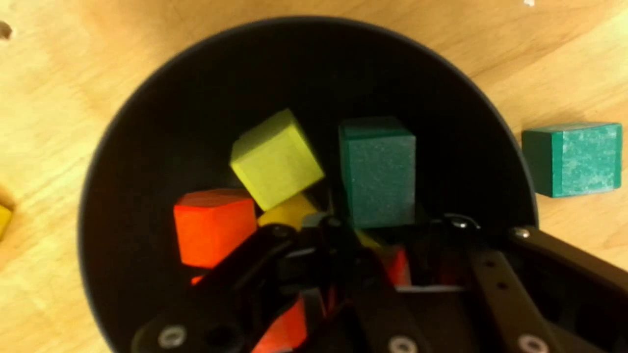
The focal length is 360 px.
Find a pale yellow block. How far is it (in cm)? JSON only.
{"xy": [273, 163], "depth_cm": 15.6}
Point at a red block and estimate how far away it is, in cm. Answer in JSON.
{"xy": [214, 212], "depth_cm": 15.2}
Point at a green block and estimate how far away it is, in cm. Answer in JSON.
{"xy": [572, 151], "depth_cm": 17.1}
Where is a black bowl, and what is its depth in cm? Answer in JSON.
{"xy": [334, 67], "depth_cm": 16.2}
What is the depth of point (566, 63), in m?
0.19
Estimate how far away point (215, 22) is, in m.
0.18
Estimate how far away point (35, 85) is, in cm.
18.2
